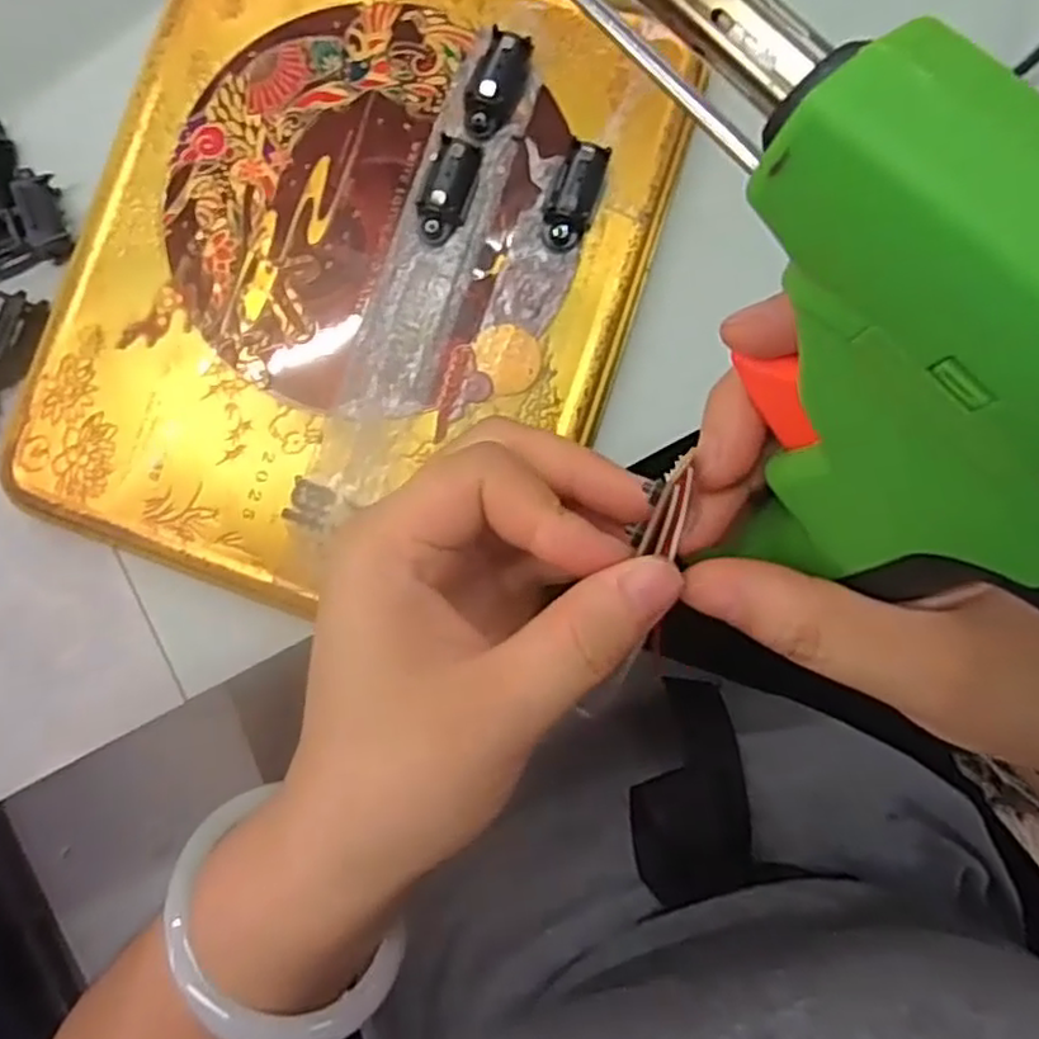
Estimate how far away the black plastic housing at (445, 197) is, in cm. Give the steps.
Opposite edges: (465, 138), (429, 245)
Real size ≈ 3.8 cm
Size in pixels = √((465 - 429)² + (245 - 138)²) = 113 px
Focal length ≈ 800 px
Distance from the camera = focal length × real size / size in pixels = 800 × 3.8 / 113 = 26.9 cm
